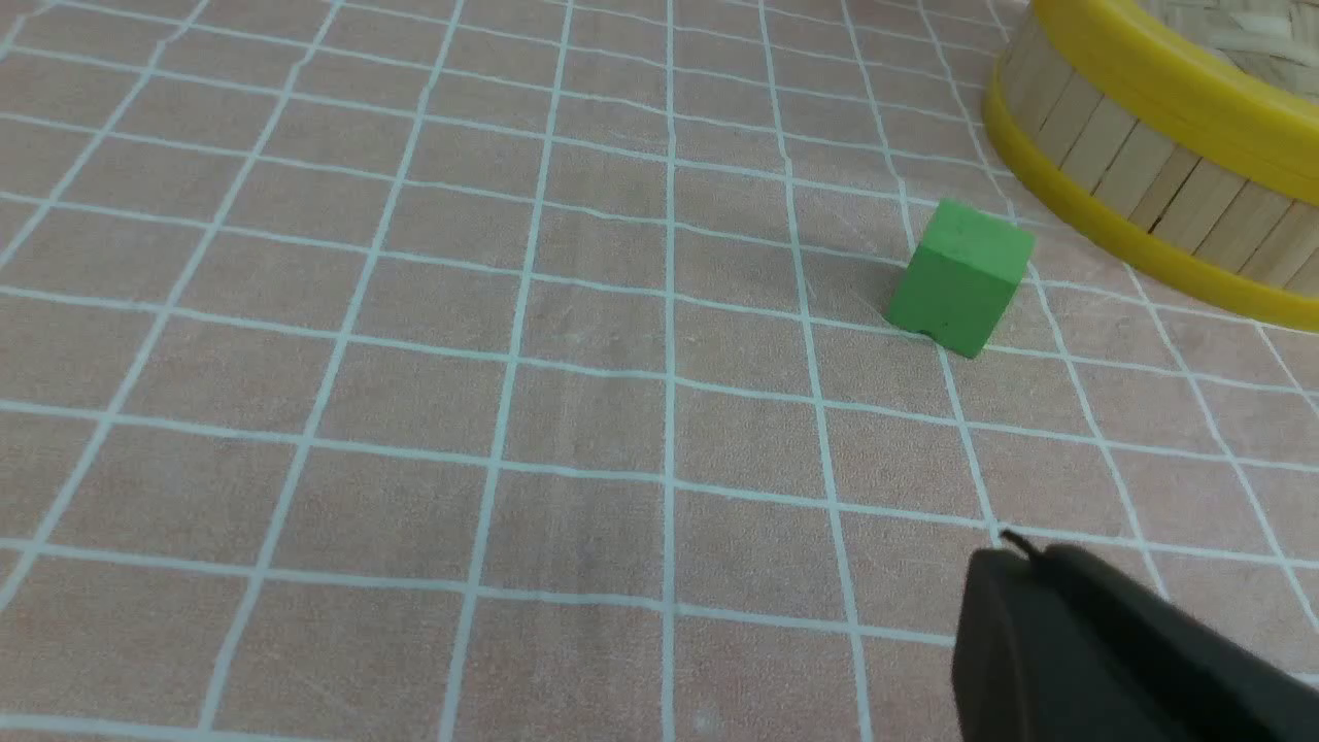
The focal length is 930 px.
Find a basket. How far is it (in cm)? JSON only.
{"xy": [1154, 174], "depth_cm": 36.5}
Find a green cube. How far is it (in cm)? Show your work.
Location: (960, 277)
Opposite edges: (931, 338), (992, 216)
Span in pixels = √((992 - 931)² + (338 - 216)²) = 136 px
Real span ≈ 4.6 cm
Distance = focal length · real span / span in pixels = 930 · 4.6 / 136 = 31.5 cm
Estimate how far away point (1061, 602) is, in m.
0.100
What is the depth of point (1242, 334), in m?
0.368
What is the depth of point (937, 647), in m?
0.240
